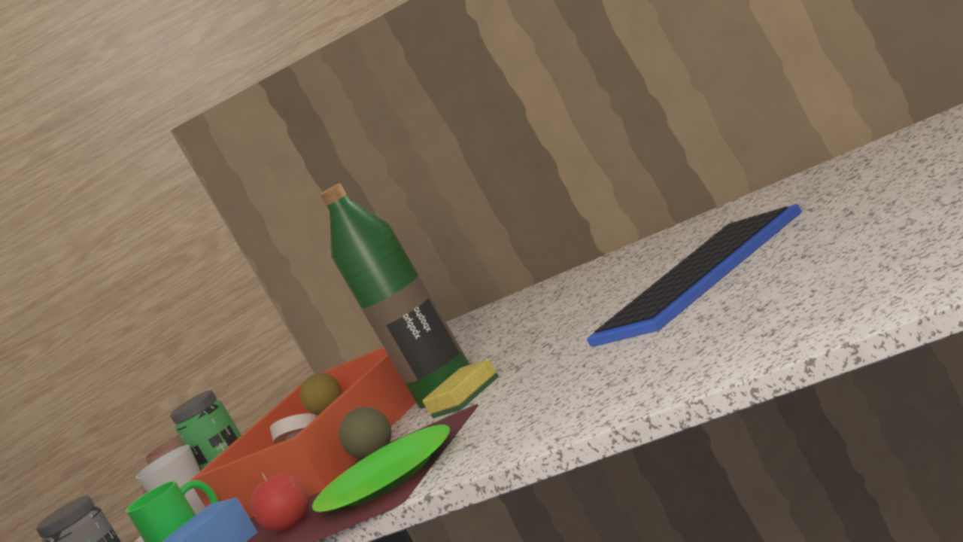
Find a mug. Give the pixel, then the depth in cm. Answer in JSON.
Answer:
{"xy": [165, 510], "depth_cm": 258.0}

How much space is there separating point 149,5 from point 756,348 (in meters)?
3.082

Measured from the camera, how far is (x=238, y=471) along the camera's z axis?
2639mm

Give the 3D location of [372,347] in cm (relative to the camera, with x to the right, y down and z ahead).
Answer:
(-17.5, 12.2, 329.0)

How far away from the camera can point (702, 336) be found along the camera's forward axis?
2307 mm

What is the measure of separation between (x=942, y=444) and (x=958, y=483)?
64 millimetres

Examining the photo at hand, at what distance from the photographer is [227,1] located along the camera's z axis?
5.005 metres

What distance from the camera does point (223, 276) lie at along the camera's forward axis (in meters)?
4.999

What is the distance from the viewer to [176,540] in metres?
2.510

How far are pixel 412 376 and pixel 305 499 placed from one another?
290 mm

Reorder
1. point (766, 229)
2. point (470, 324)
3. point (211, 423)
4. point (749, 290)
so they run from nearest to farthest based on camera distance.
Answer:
point (749, 290) → point (766, 229) → point (211, 423) → point (470, 324)

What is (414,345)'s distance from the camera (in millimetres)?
2689

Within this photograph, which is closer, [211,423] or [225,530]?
[225,530]

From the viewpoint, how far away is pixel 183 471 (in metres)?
2.806

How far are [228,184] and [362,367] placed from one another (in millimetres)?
560

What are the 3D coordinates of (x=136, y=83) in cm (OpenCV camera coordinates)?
(-82.5, -44.7, 493.4)

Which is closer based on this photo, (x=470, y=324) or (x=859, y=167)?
(x=859, y=167)

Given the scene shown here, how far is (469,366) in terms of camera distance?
267.2 centimetres

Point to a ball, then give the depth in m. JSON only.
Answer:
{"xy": [320, 392], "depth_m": 2.757}
